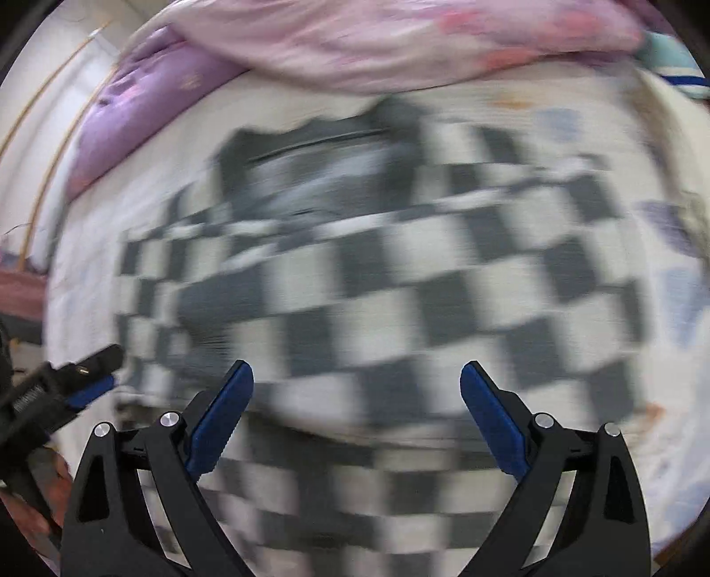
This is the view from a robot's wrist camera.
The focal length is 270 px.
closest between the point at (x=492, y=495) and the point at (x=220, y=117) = the point at (x=492, y=495)
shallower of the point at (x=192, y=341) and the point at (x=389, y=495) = the point at (x=389, y=495)
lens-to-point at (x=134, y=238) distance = 11.6 in
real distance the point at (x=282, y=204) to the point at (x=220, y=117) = 10.2 in
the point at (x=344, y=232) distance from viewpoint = 8.7 in
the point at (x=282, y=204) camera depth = 10.0 in
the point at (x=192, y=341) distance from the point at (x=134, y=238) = 8.3 in
